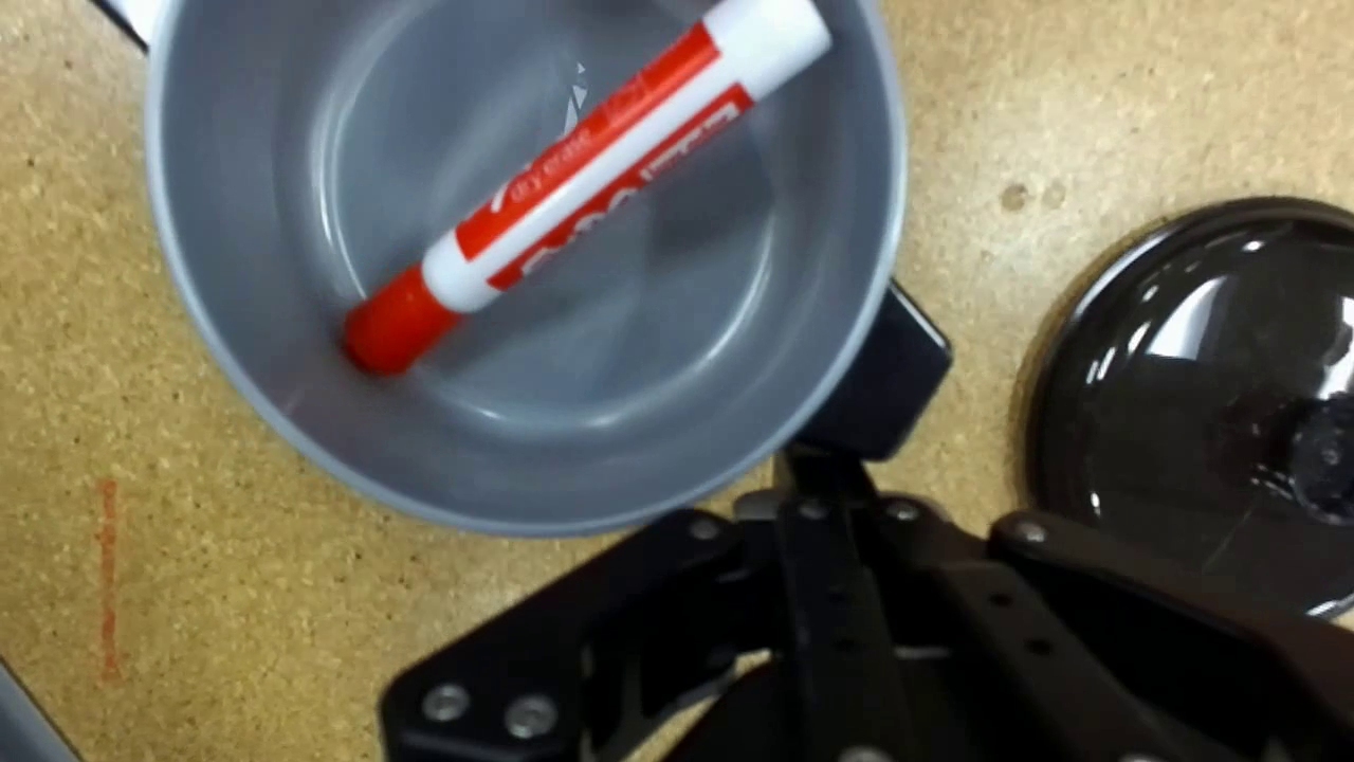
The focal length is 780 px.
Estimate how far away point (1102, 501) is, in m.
0.197
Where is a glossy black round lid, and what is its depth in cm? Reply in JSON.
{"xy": [1191, 419], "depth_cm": 19.3}
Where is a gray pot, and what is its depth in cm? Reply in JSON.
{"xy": [345, 112], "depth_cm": 17.3}
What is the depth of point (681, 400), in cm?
18.7
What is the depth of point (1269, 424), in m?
0.194
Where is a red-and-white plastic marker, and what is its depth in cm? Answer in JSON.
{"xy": [754, 43], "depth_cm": 11.8}
